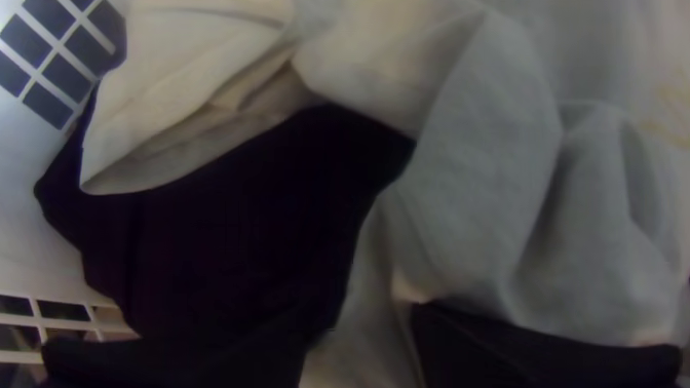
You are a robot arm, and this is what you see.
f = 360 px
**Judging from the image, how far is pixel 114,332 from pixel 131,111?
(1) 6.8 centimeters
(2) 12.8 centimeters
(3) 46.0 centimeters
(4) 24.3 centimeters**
(2)

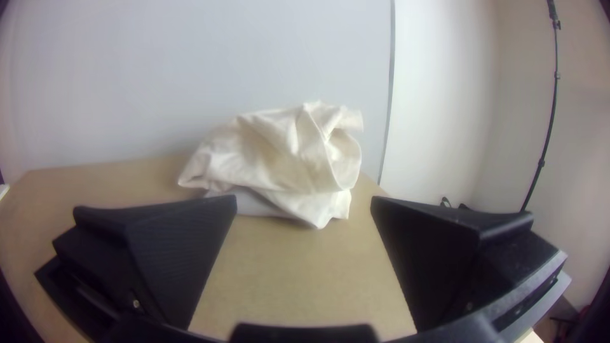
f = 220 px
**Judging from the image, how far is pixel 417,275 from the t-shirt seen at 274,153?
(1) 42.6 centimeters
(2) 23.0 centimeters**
(2)

